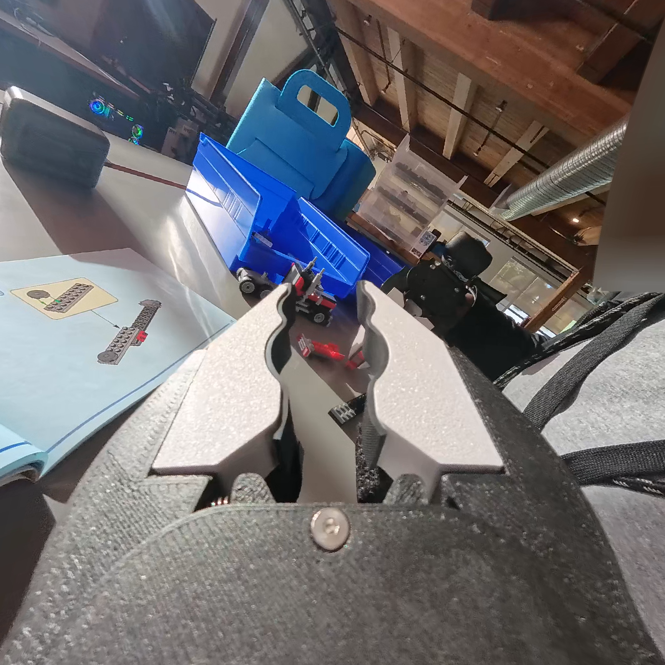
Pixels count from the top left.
> how far is it the spot at 179,143 to the spot at 633,639
Answer in metres. Number only.
4.8
> Find the distance between the spot at 367,199 and the camera. Answer in metres. Number only.
1.9
> Distance from the spot at 563,7 to the spot at 478,70 (metres)? Number only.
0.8
> Looking at this photo, what's the depth of the spot at 538,100 (metres)? Number only.
3.0
> Give me the range from the camera to the spot at 563,7. Answer in metres. Number only.
2.8
> From where this photo was taken, how far away is the spot at 595,194 (metres)? Number only.
4.5
> In terms of distance to the camera, which is greater: the spot at 633,639 or the spot at 179,143?
spot at 179,143
> I want to know how far the spot at 478,70 is from the camera. Answer in metres. Number only.
3.2
